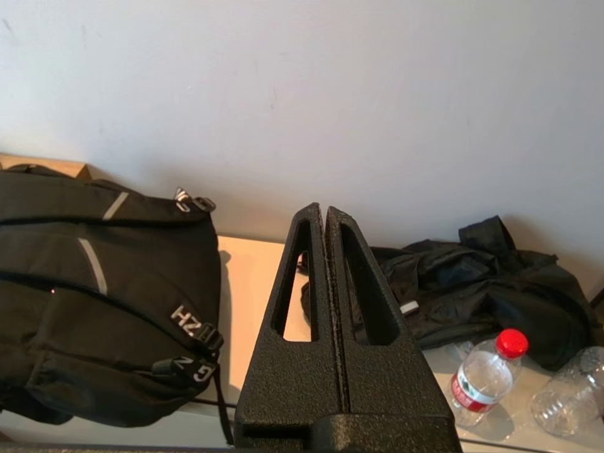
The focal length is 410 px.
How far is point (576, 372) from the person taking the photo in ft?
1.77

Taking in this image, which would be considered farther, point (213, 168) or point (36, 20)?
point (213, 168)

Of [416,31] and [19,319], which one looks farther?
[416,31]

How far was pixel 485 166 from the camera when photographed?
2.138 ft

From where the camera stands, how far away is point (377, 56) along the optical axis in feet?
1.82

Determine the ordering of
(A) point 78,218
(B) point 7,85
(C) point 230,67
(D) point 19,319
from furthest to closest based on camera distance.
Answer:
(B) point 7,85 > (C) point 230,67 > (A) point 78,218 > (D) point 19,319

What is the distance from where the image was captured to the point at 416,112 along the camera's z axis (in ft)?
1.98

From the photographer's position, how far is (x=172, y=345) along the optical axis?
489 mm

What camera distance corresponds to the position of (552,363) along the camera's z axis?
628mm

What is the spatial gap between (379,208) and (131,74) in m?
0.46

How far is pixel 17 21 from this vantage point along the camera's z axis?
57.2cm

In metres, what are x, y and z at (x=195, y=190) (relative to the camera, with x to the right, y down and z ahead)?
(-0.200, -0.068, 0.763)

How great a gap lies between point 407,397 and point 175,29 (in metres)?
0.60

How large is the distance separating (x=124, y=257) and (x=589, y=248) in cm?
78.3

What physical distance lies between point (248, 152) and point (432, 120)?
0.29 m

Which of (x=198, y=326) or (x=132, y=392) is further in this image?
(x=198, y=326)

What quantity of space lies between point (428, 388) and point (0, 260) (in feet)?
1.71

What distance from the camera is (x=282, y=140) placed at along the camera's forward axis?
662 mm

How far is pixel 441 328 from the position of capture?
0.61 metres

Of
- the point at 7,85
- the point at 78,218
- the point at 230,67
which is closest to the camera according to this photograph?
the point at 78,218

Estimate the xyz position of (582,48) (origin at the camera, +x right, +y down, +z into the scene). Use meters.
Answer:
(0.350, -0.223, 0.519)

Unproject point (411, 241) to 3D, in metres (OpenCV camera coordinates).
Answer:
(0.208, 0.029, 0.783)

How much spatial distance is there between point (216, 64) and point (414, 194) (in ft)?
1.25
